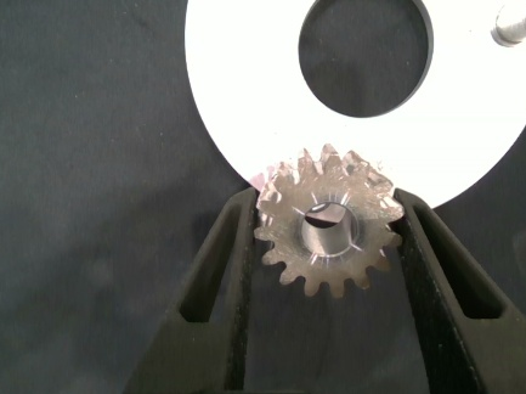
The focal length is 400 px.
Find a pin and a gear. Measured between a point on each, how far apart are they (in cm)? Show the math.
Pin: pixel (525, 20), depth ≈ 12.2 cm
Gear: pixel (327, 231), depth ≈ 11.3 cm
Offset across the image ≈ 9.1 cm
Depth offset = 12.2 - 11.3 = 0.9 cm
Distance = √(offset across the image² + depth offset²) = √(9.1² + 0.9²) = 9.1 cm
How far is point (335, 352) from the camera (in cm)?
19.0
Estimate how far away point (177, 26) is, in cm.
15.4
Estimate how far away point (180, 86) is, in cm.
16.1
